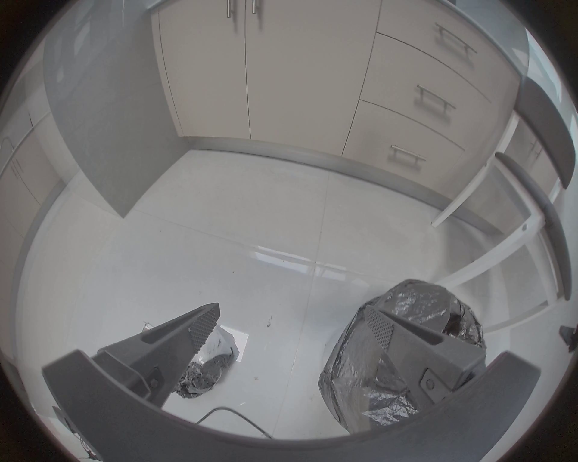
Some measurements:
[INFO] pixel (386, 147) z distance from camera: 18.4 in
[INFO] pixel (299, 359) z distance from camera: 11.6 in
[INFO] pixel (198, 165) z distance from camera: 25.4 in
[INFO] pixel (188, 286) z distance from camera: 14.3 in
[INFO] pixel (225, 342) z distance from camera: 11.1 in
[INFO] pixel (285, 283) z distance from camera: 15.6 in
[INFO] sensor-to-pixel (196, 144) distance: 27.8 in
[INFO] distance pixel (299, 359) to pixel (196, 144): 40.4 in
